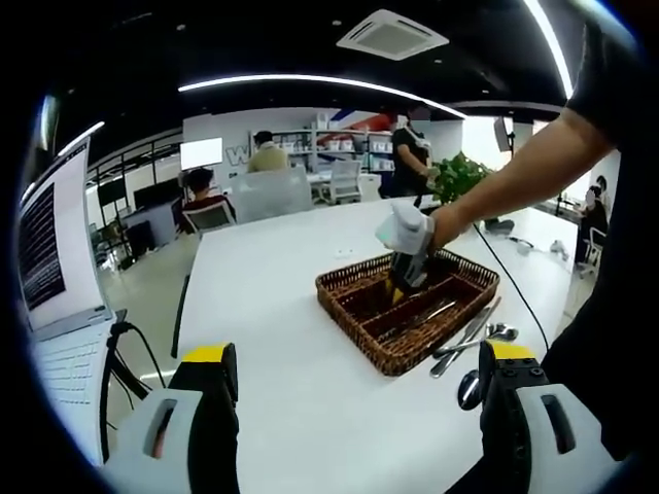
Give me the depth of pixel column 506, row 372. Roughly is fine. Looks like 7 cm.
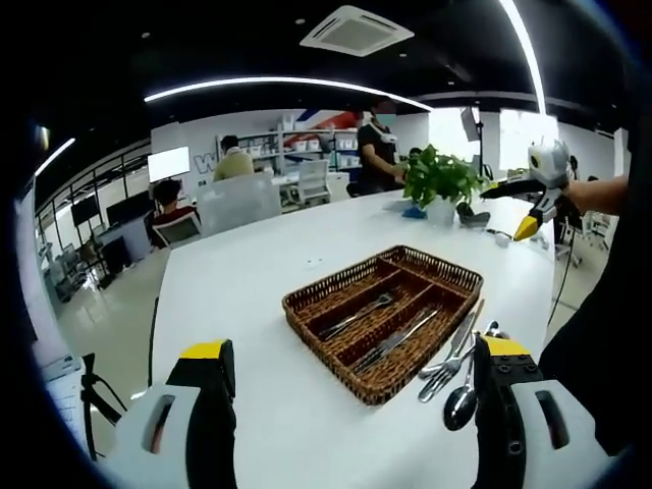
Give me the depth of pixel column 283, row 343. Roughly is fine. Looks like 35 cm.
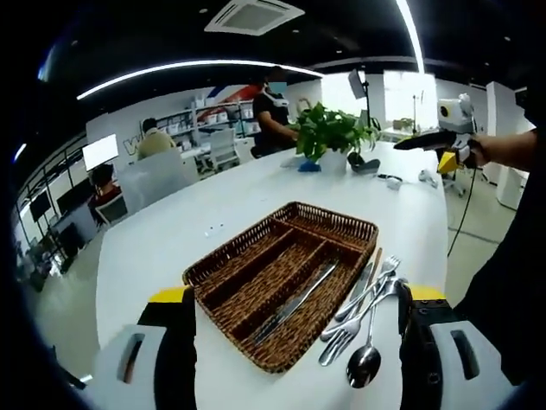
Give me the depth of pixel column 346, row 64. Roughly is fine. Looks like 394 cm.
